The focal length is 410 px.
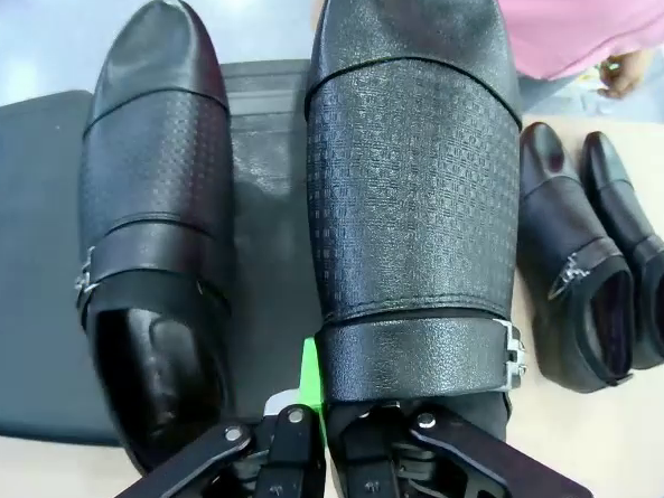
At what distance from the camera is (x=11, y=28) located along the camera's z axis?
108.4 cm

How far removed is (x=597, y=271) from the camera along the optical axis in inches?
11.72

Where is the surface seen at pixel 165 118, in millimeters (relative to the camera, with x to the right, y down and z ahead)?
(-82, -65, 183)

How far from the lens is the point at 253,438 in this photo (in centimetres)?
10.0

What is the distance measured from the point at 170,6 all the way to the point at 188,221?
5.23 inches

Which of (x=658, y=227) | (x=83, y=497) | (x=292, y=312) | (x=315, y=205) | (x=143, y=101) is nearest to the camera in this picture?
(x=315, y=205)

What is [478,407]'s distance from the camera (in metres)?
0.104

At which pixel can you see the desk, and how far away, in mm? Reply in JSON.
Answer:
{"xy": [597, 447], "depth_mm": 384}

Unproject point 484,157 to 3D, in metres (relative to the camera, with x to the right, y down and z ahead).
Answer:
(0.045, -0.027, 0.112)

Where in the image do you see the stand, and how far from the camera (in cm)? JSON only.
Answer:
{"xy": [26, 256], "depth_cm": 22.0}

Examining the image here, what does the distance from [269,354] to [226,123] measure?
14.9cm

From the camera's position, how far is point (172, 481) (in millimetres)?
83

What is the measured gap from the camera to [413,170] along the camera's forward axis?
107 millimetres

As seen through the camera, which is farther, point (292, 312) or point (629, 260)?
point (629, 260)

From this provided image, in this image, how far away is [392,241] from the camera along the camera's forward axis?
0.349 ft

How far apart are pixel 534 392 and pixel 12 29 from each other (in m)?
1.943

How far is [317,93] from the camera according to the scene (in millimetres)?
121

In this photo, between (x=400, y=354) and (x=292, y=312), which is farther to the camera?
(x=292, y=312)

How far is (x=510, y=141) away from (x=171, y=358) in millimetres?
167
